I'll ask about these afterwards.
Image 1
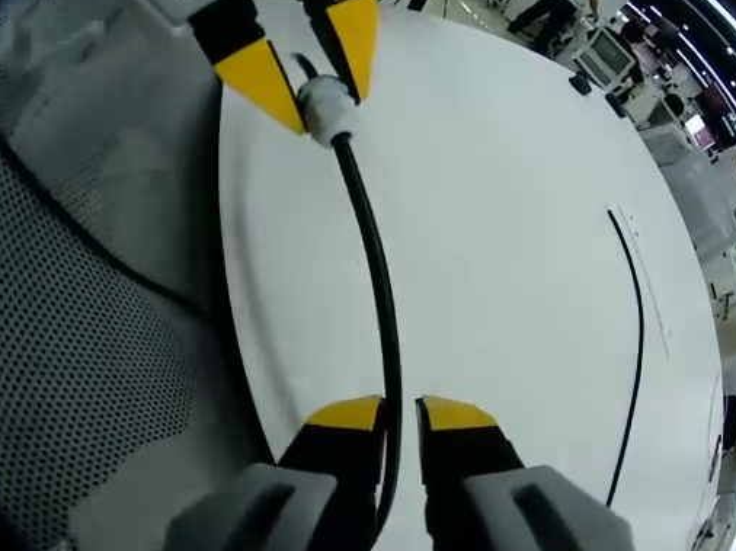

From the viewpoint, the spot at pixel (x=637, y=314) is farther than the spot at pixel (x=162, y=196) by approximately 144 millimetres.
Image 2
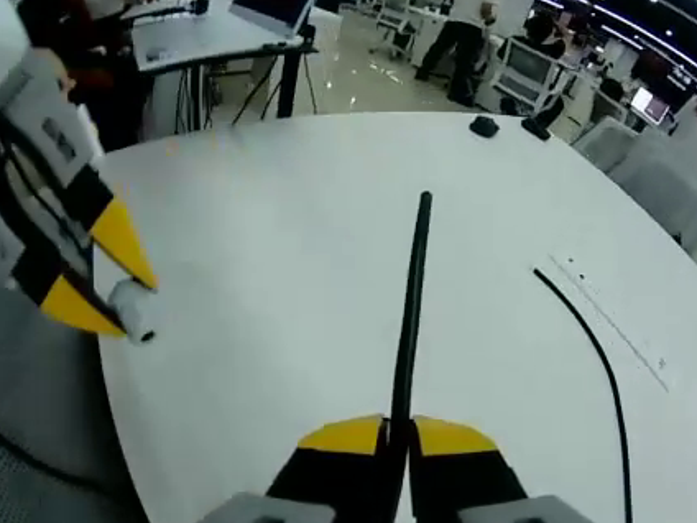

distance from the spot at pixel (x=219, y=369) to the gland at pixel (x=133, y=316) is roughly 149 millimetres
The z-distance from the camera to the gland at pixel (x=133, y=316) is 139 millimetres.
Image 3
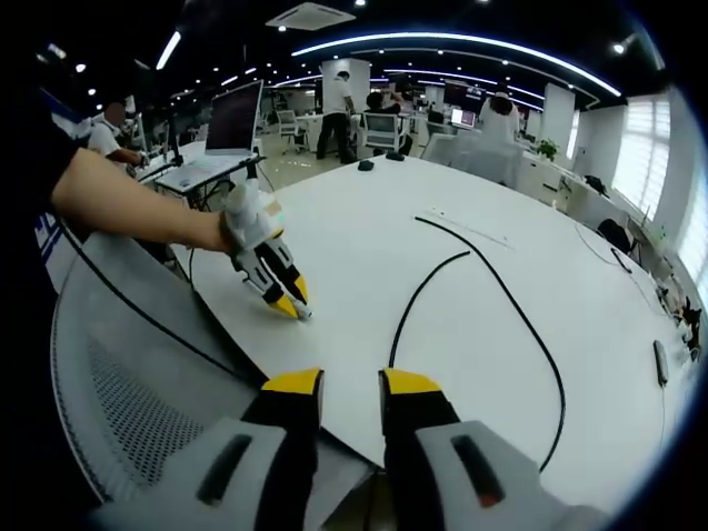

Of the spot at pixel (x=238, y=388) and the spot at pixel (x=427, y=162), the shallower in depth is the spot at pixel (x=238, y=388).
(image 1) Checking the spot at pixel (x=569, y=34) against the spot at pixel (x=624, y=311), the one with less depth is the spot at pixel (x=624, y=311).
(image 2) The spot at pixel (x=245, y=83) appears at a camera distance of 2500 millimetres.
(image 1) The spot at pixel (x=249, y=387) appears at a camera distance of 173 millimetres.
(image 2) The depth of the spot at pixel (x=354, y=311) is 338 millimetres.
